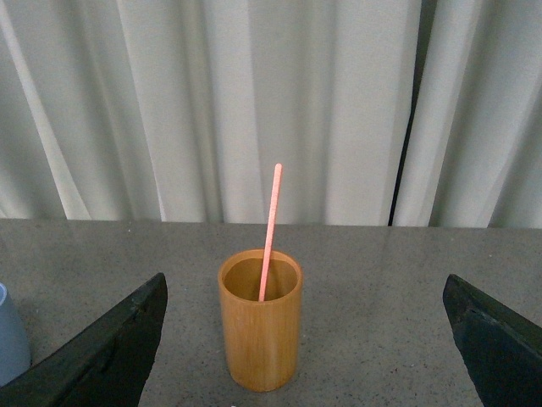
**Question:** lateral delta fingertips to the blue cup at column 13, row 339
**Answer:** left: 28.8 cm

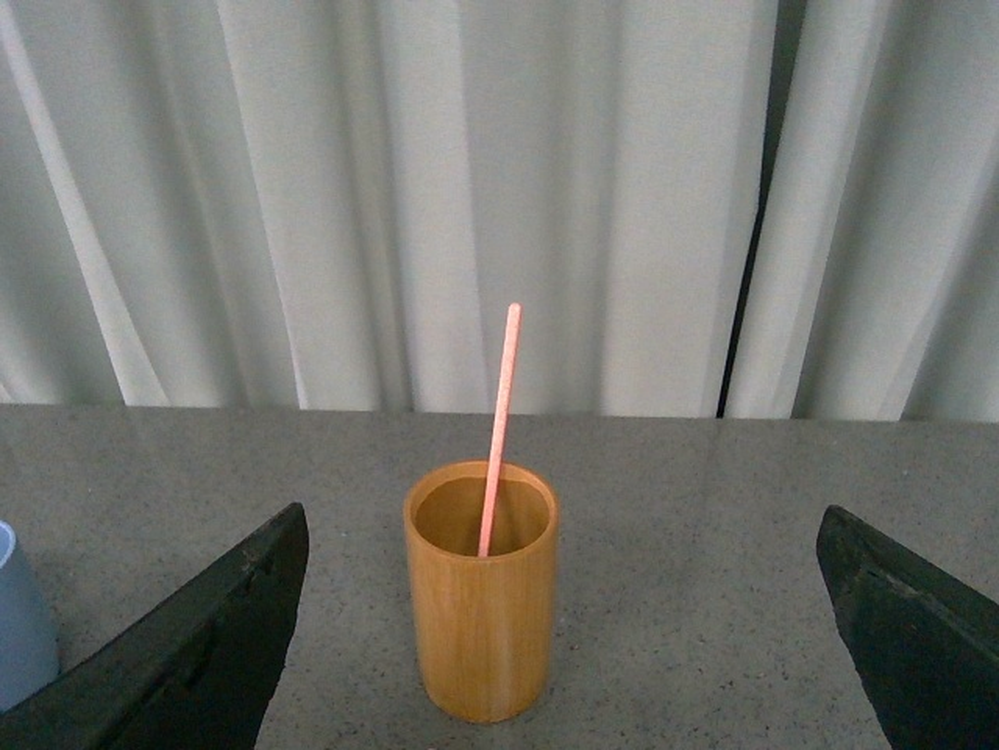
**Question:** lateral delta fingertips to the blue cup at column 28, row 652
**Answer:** left: 28.8 cm

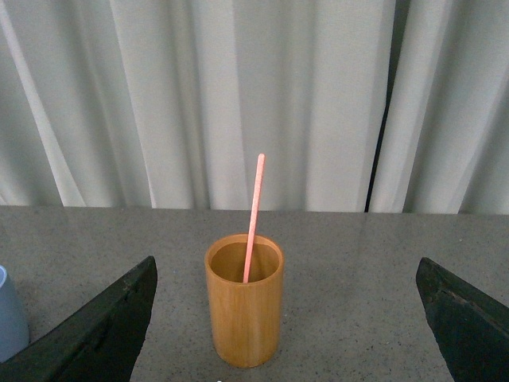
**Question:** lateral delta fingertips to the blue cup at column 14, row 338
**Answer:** left: 29.0 cm

